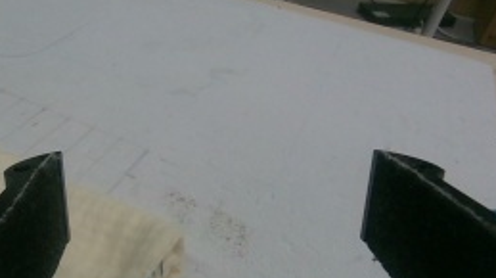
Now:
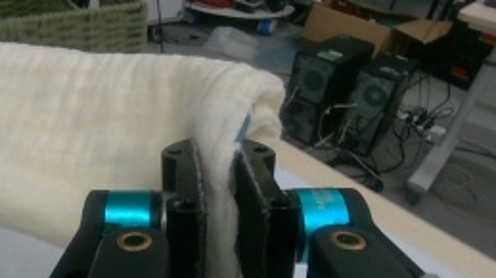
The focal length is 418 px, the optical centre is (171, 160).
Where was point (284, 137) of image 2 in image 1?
hidden
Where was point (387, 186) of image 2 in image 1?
hidden
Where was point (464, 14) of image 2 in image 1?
out of view
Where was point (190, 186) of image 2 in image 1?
on the gripper
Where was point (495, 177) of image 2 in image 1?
hidden
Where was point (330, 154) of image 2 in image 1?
hidden
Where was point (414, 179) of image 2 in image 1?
hidden
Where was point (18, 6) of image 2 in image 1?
out of view
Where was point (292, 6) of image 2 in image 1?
out of view
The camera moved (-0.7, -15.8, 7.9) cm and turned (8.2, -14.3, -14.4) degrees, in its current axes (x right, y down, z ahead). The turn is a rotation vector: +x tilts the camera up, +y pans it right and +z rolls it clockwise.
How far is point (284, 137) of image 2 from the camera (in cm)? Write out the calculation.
Same point in image 1: hidden, so can't triangulate
Estimated depth ≈ 175.1 cm
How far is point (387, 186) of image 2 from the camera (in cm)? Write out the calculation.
Same point in image 1: hidden, so can't triangulate
Estimated depth ≈ 157.4 cm
